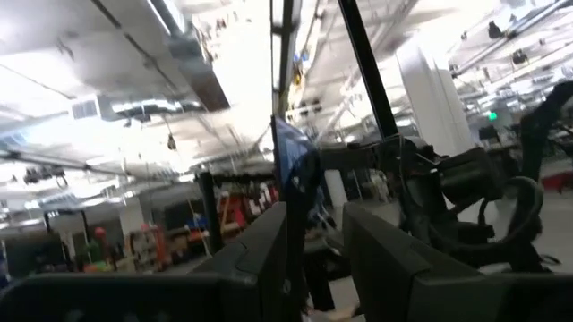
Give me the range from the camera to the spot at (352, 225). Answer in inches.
3.6

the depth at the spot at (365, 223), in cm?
8.5

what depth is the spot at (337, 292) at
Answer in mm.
1068

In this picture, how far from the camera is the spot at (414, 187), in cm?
43.7

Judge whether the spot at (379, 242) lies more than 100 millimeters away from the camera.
No

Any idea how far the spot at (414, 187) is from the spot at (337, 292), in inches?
30.2

